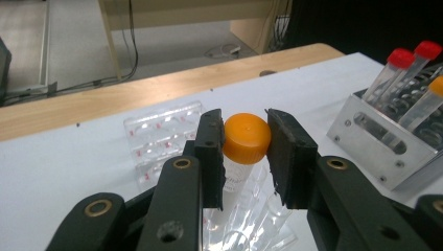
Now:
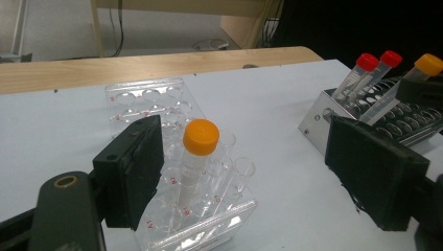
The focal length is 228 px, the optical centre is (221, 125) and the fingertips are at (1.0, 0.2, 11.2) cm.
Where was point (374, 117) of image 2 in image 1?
[417, 118]
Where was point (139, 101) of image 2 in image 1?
[159, 132]
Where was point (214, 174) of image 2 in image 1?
[246, 206]
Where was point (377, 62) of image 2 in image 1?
[412, 56]
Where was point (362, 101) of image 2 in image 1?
[397, 100]
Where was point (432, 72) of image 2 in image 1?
out of view
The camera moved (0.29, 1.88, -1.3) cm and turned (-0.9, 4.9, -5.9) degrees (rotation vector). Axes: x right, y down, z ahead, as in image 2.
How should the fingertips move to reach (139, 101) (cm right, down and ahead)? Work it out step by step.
Same point in image 1: (159, 132)
Lens distortion: small
With the camera's turn undone = (159, 132) rotated by (0.9, -4.9, 5.9) degrees = (137, 121)
Parallax in y = 121 − 101 = 20 px
Pixels from centre = 121 − 125 = -4 px
Depth = (focal length × move down − pixels from centre × move ahead) ÷ parallax = (228 × 1.88 − (-4) × (-1.3)) ÷ 20 = (428.64 − 5.2) ÷ 20 = 423.44 ÷ 20 = 21.2 cm
Right of the camera = (x − centre x) × depth ÷ focal length = (139 − 221) × 21.2 ÷ 228 = -7.6 cm
Down from the camera = (y − centre y) × depth ÷ focal length = (101 − 125) × 21.2 ÷ 228 = -2.2 cm
From the fingertips = (right, down, depth) − fingertips = (-7.6, -2.2, 21.2) − (1.0, 0.2, 11.2) = (-8.6, -2.4, 10.0) cm
Between the fingers? no
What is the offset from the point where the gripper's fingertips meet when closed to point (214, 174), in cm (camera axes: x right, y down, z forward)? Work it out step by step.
Same point in image 1: (246, 206)
Lens distortion: small
With the camera's turn undone = (246, 206) rotated by (0.9, -4.9, 5.9) degrees = (218, 203)
Parallax in y = 203 − 174 = 29 px
Pixels from centre = 203 − 125 = 78 px
Depth = (focal length × move down − pixels from centre × move ahead) ÷ parallax = (228 × 1.88 − 78 × (-1.3)) ÷ 29 = (428.64 − (-101.4)) ÷ 29 = 530.04 ÷ 29 = 18.3 cm
Right of the camera = (x − centre x) × depth ÷ focal length = (214 − 221) × 18.3 ÷ 228 = -0.6 cm
Down from the camera = (y − centre y) × depth ÷ focal length = (174 − 125) × 18.3 ÷ 228 = 3.9 cm
From the fingertips = (right, down, depth) − fingertips = (-0.6, 3.9, 18.3) − (1.0, 0.2, 11.2) = (-1.6, 3.7, 7.1) cm
Between the fingers? no
